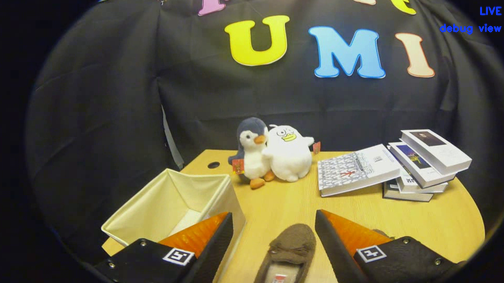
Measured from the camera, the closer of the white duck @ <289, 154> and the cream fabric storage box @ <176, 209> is the cream fabric storage box.
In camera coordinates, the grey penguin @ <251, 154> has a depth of 522 millimeters.
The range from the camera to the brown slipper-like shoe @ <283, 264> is 248 millimeters.
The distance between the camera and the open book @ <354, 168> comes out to 420 millimeters.
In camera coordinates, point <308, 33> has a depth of 615 millimeters.
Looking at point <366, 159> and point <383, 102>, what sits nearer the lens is point <366, 159>.
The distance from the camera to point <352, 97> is 669 millimeters.
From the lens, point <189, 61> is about 810 millimeters away.
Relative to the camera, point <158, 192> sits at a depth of 356 millimeters.
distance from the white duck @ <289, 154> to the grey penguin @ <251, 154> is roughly 117 millimeters
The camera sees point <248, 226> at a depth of 384 millimeters.
